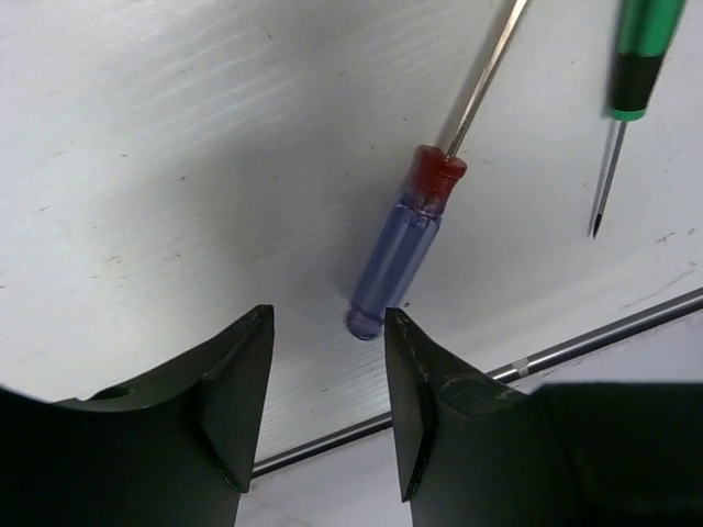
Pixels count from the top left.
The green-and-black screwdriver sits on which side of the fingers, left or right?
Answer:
Going by the photo, right.
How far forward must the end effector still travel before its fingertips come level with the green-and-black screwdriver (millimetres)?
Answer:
That'd be 43 mm.
